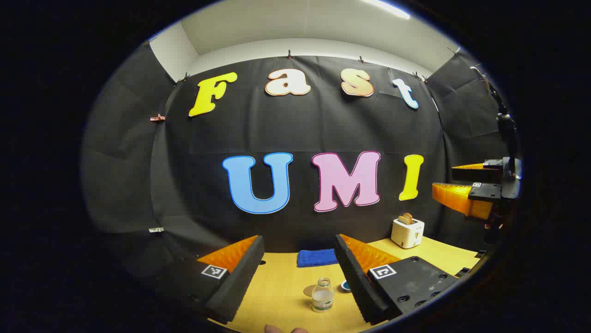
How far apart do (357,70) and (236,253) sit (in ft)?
3.544

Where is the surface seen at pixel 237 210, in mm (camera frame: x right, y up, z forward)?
(-282, -232, 655)

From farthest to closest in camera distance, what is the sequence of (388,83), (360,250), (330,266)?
(388,83)
(330,266)
(360,250)

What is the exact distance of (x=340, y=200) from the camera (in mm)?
664

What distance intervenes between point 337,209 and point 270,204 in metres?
0.320

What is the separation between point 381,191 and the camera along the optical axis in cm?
67.1

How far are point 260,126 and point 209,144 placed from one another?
0.278 metres

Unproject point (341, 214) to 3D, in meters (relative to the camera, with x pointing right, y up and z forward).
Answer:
(0.230, -0.256, 0.674)

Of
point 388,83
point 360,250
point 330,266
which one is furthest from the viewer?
point 388,83

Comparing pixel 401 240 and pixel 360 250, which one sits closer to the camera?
pixel 360 250

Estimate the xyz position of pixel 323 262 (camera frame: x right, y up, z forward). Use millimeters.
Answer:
(139, -530, 584)

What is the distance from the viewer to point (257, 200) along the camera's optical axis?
642 mm

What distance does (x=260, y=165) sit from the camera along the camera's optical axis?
2.113ft

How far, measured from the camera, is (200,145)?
2.103 feet

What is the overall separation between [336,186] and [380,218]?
0.366 m

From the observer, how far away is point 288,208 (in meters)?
0.658

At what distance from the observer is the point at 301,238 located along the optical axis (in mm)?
690

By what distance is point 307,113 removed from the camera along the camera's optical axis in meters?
0.660

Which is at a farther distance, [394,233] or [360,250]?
[394,233]

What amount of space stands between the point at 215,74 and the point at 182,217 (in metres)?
1.025

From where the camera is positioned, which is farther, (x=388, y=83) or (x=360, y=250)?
(x=388, y=83)

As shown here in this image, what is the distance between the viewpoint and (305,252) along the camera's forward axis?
69.9 centimetres

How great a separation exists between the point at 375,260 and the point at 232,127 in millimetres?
745
